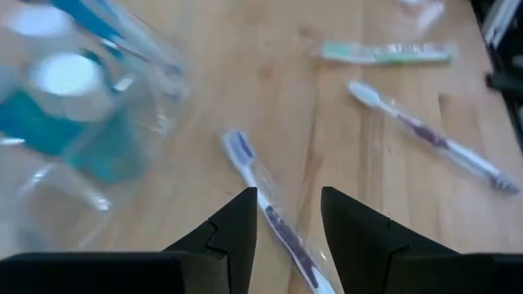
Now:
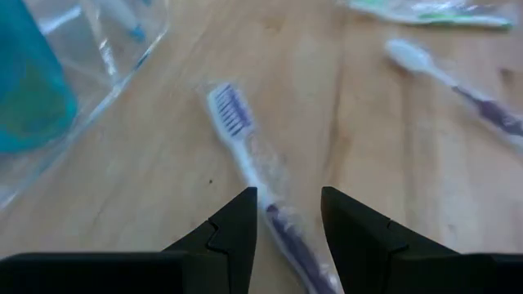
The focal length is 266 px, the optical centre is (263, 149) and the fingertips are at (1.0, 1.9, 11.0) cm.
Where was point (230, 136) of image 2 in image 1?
[241, 164]
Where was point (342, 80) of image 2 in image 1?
[316, 115]
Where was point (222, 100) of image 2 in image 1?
[234, 140]
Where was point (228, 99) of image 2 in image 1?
[237, 140]
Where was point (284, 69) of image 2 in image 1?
[273, 110]
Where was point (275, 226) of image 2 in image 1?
[271, 220]
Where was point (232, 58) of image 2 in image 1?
[237, 105]
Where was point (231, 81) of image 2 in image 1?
[237, 124]
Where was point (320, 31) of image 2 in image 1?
[300, 76]
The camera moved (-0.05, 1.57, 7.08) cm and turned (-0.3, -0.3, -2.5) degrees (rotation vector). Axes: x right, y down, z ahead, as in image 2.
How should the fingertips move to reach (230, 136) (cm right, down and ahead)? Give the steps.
Match in image 1: (241, 164)
Lens distortion: small
Without the rotation = (241, 164) rotated by (0.3, 0.3, 2.5) degrees = (242, 162)
Shift in y = 162 - 136 = 26 px
Pixels from centre = 162 - 149 = 13 px
Depth = (focal length * move down - pixels from centre * move ahead) / shift = (266 * 1.57 - 13 * 7.08) / 26 = (417.62 - 92.04) / 26 = 325.58 / 26 = 12.5 cm
Right of the camera = (x - centre x) * depth / focal length = (230 - 263) * 12.5 / 266 = -1.6 cm
Down from the camera = (y - centre y) * depth / focal length = (136 - 149) * 12.5 / 266 = -0.6 cm
From the fingertips = (right, down, depth) - fingertips = (-1.6, -0.6, 12.5) - (1.0, 1.9, 11.0) = (-2.6, -2.5, 1.5) cm
Would the fingertips close on that exact spot? no
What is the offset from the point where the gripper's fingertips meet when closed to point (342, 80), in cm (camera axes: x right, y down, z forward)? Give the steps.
Match in image 1: (316, 115)
Lens distortion: small
Without the rotation = (316, 115) rotated by (0.3, 0.3, 2.5) degrees = (319, 116)
Shift in y = 116 - 80 = 36 px
Pixels from centre = 116 - 149 = -33 px
Depth = (focal length * move down - pixels from centre * move ahead) / shift = (266 * 1.57 - (-33) * 7.08) / 36 = (417.62 - (-233.64)) / 36 = 651.26 / 36 = 18.1 cm
Right of the camera = (x - centre x) * depth / focal length = (342 - 263) * 18.1 / 266 = 5.4 cm
Down from the camera = (y - centre y) * depth / focal length = (80 - 149) * 18.1 / 266 = -4.7 cm
From the fingertips = (right, down, depth) - fingertips = (5.4, -4.7, 18.1) - (1.0, 1.9, 11.0) = (4.4, -6.6, 7.1) cm
Would the fingertips close on that exact spot? no
